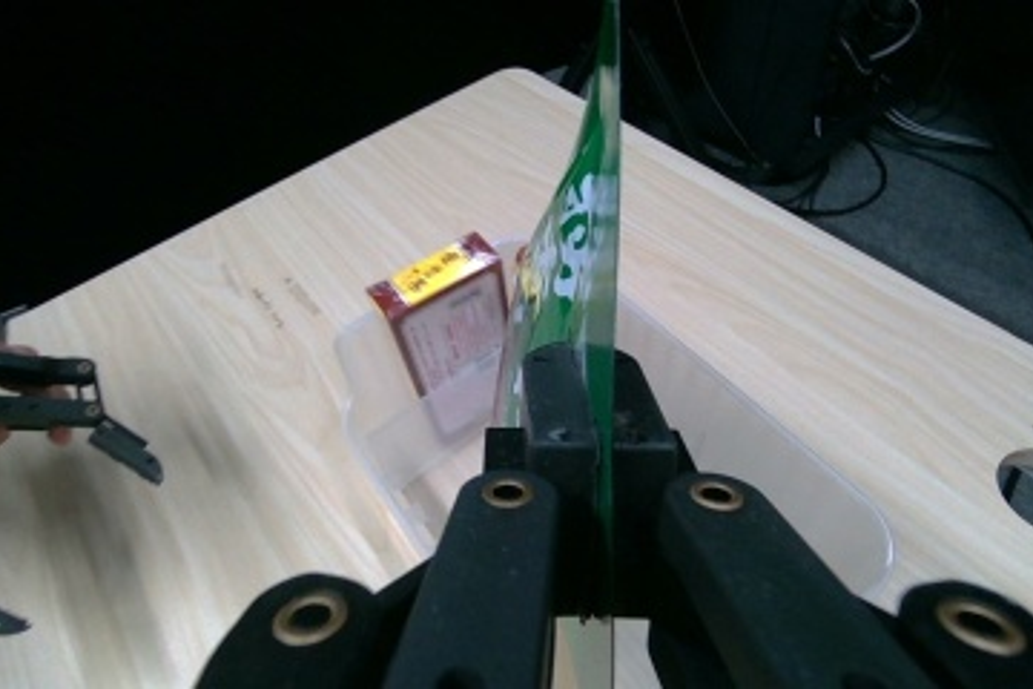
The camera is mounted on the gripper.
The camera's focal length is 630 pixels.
width of the small box at (440, 300)? Use cm. Just the number.
Answer:
5.5
Give the depth of the small box at (440, 300) relative to the camera. Use cm. Just the number.
Answer:
27.7
